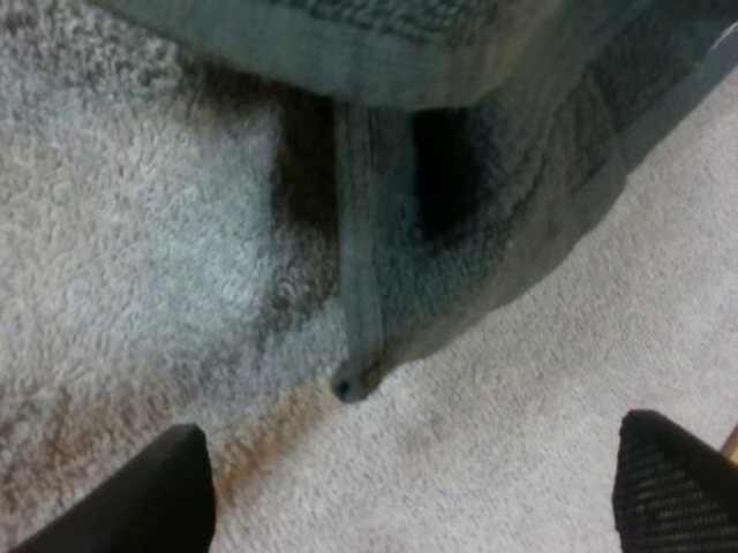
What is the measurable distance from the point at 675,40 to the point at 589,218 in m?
0.080

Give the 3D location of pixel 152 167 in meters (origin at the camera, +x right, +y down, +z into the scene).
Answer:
(-0.054, -0.028, 0.165)

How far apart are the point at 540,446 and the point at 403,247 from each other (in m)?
0.104

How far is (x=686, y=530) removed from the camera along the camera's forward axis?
3.28 inches

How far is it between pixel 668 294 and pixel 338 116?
0.164 metres

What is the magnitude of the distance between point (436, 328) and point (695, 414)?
16.6 cm

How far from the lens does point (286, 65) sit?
0.399ft

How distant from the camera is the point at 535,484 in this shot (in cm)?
23.3

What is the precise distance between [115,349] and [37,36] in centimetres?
7.0

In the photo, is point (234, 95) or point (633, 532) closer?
point (633, 532)

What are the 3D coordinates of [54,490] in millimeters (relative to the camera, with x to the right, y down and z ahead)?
(-71, 43, 153)

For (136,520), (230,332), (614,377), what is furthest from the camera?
(614,377)

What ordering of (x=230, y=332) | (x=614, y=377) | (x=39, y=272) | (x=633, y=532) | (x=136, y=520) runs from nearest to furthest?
1. (x=136, y=520)
2. (x=633, y=532)
3. (x=39, y=272)
4. (x=230, y=332)
5. (x=614, y=377)

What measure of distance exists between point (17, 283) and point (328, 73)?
82mm

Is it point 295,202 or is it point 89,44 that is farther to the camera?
point 295,202

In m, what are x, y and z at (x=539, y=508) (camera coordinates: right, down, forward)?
(0.051, 0.073, 0.234)

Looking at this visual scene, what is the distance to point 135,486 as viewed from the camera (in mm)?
77

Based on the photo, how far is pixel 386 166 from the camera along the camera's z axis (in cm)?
17.2

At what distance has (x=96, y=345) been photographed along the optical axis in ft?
0.517

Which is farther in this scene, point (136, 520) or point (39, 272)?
point (39, 272)

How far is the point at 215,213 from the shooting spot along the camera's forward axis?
17.3 cm

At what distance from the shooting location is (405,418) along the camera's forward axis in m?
0.204

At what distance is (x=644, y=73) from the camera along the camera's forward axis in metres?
0.250
